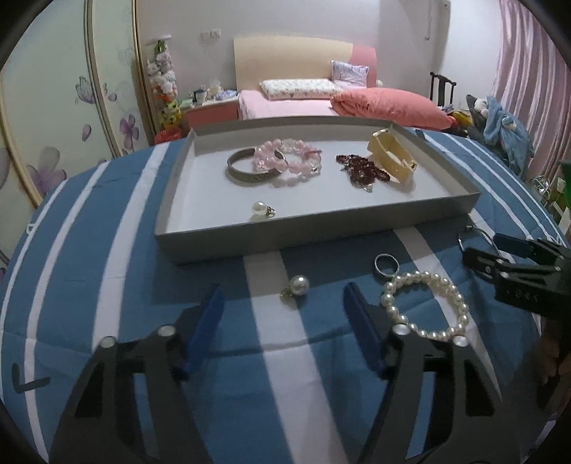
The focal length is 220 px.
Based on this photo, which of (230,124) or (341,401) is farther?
(230,124)

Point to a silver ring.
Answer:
[387, 265]

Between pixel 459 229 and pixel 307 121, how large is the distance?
249mm

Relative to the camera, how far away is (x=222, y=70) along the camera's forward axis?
1555mm

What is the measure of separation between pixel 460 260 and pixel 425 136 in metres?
0.350

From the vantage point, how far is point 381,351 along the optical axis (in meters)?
0.065

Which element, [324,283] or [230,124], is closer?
[324,283]

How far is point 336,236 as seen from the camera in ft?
0.543

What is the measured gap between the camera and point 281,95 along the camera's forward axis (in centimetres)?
146.6

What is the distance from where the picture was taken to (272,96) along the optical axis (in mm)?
1467

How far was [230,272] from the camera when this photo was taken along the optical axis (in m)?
0.152

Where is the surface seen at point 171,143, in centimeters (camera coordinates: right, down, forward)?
(-19.1, -15.1, 31.2)

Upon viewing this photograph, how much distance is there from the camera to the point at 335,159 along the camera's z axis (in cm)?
25.8

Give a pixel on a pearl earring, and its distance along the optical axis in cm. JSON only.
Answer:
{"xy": [298, 285], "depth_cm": 13.6}

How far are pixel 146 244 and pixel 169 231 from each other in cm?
3.7

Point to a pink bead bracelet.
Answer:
[289, 160]

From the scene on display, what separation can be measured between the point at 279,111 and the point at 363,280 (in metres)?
1.411

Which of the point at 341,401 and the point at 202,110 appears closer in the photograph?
the point at 341,401

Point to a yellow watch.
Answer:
[392,157]

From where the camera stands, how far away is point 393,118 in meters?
0.988

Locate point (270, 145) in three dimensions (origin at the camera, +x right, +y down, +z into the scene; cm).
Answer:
(-1.8, -11.1, 26.2)

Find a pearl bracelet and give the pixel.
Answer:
(424, 303)

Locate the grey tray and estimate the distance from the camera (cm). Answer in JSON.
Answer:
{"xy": [284, 242], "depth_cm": 15.8}
